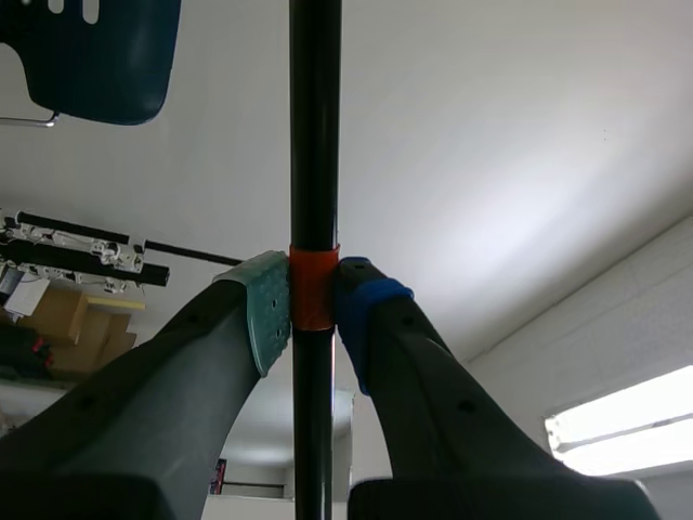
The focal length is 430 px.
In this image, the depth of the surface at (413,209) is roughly 1.50 m.
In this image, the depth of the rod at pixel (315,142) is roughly 0.11 m.
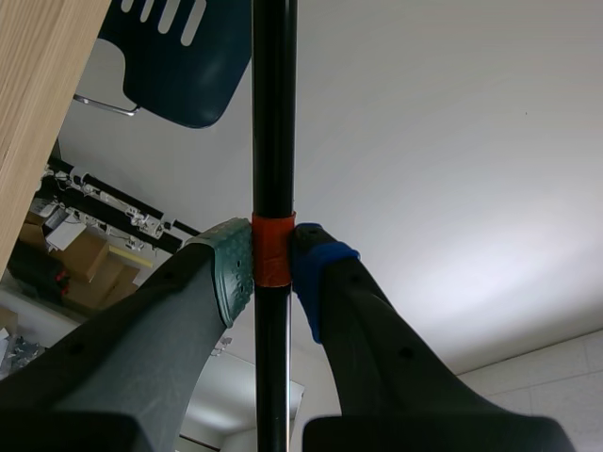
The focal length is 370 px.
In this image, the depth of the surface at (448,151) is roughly 1.11 m.
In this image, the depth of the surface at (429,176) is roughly 1.20 m.
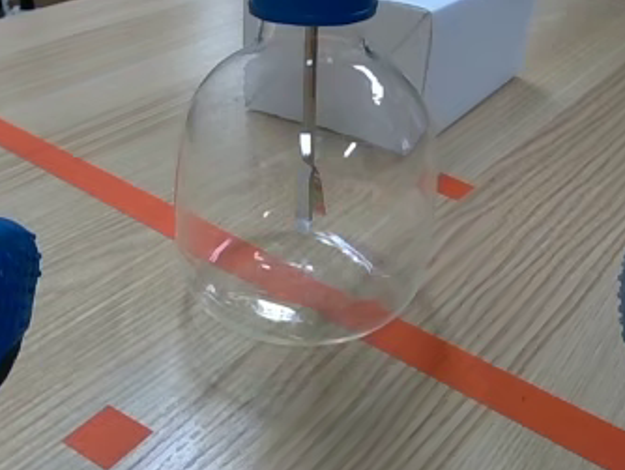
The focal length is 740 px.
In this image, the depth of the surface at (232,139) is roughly 0.22 m.
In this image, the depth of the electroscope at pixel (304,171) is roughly 0.22 m.
